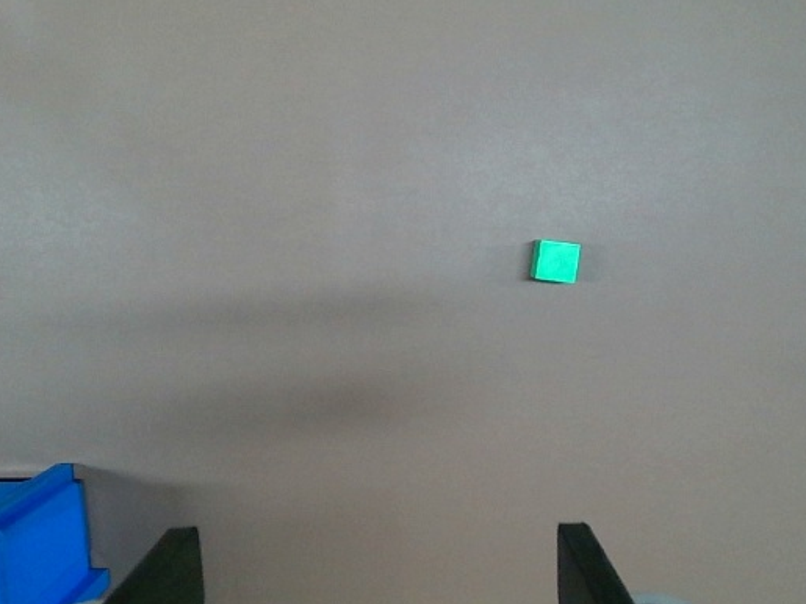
Operator: Check whether the green cube lies right of the TCP.
Robot: Yes
Operator: Measured only along the gripper's pointing direction, how far away from the fingertips is the green cube? A rough figure will do.
Robot: 15 inches ahead.
